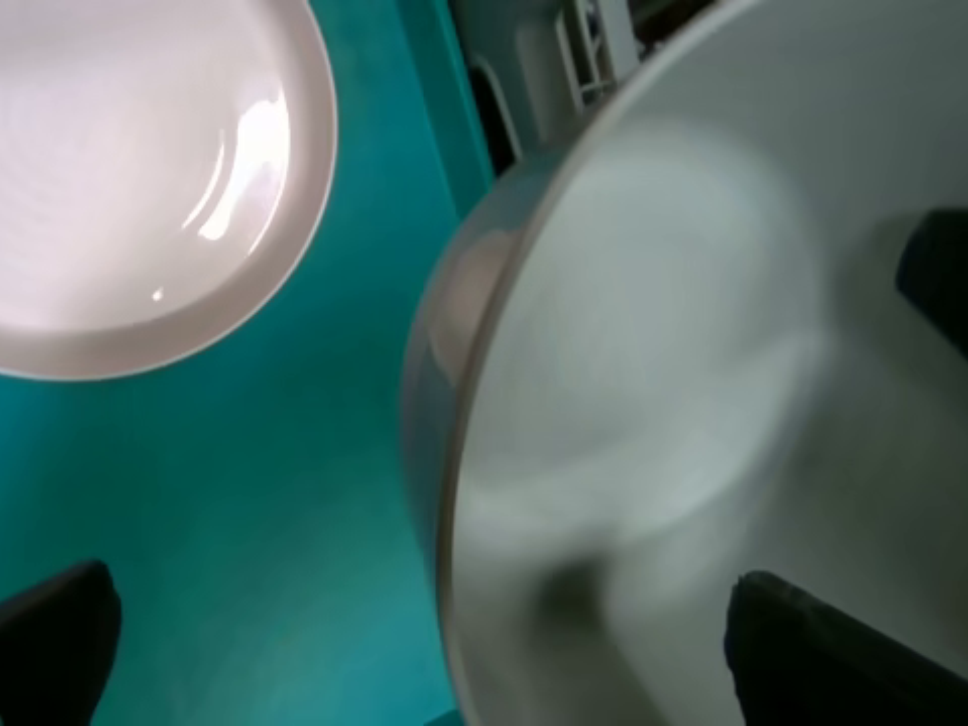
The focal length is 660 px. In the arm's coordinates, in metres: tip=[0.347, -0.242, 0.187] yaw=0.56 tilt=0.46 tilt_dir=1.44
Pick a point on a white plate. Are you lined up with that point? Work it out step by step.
White plate: pixel (57, 154)
Where the gripper would land: (287, 395)
Gap right in the image ≈ -0.082 m
Gap up in the image ≈ 0.093 m
Image right, in the arm's axes = (cos(yaw), sin(yaw)) = (cos(0.56), sin(0.56)) = (0.847, 0.531)
Image up, in the arm's axes = (-sin(yaw), cos(yaw)) = (-0.531, 0.847)
Move = gap right * image right + gap up * image up = -0.082 * (0.847, 0.531) + 0.093 * (-0.531, 0.847) = (-0.119, 0.035) m
New position = tip + move = (0.347, -0.242) + (-0.119, 0.035) = (0.228, -0.207) m
Length of the move = sqrt((-0.119)^2 + 0.035^2) = 0.124 m
Lined up (within 0.02 m)? 0.124 >= 0.02, so no
